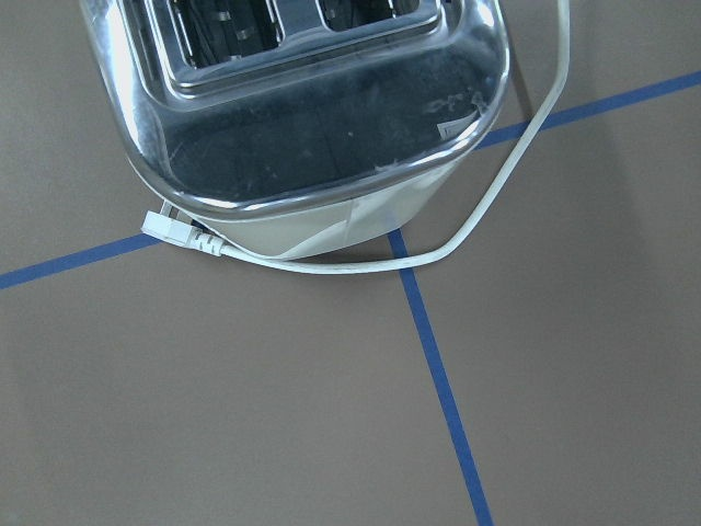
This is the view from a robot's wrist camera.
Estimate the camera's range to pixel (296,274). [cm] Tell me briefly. Looking through the camera, pixel (296,274) is about 37.0 cm away.
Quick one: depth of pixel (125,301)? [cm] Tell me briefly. The z-distance from the camera to pixel (125,301) is 36.6 cm.
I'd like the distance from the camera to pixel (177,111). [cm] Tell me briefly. Along the camera's viewing axis, pixel (177,111) is 18.6 cm out.
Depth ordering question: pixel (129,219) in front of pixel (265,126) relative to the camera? Nope
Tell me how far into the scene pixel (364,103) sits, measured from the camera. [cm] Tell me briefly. Along the camera's viewing axis, pixel (364,103) is 18.8 cm out.
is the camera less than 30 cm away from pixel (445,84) Yep
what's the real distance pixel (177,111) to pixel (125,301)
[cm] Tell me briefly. As the crow flies, pixel (177,111) to pixel (125,301) is 22.1 cm.
